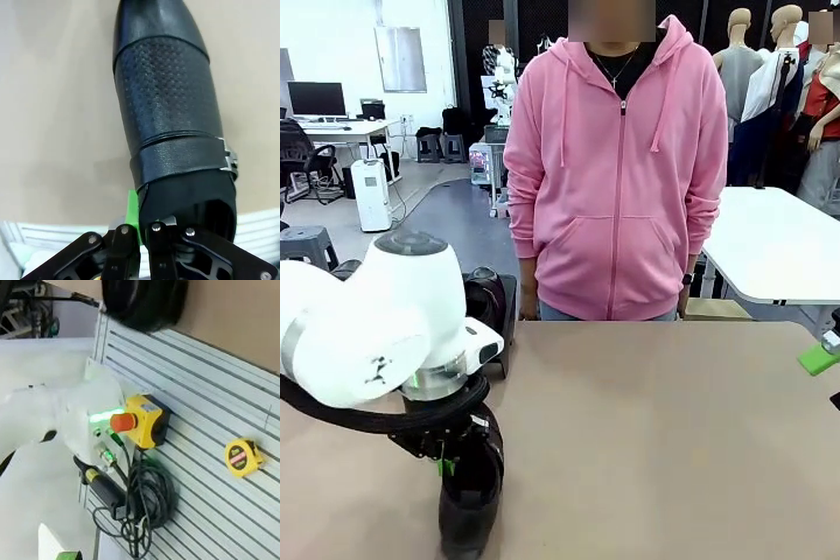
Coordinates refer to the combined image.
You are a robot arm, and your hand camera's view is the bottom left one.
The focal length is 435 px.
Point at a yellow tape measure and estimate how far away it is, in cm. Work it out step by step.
Pixel: (240, 455)
Edge pixels: (234, 439), (251, 473)
Span in pixels = sqrt((251 - 234)**2 + (473 - 439)**2) = 38 px
Physical span ~ 6.0 cm
Distance from the camera = focal length * physical span / span in pixels = 435 * 6.0 / 38 = 68.7 cm
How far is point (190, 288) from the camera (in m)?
0.543
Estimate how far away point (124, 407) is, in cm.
83.2
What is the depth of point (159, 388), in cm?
84.2
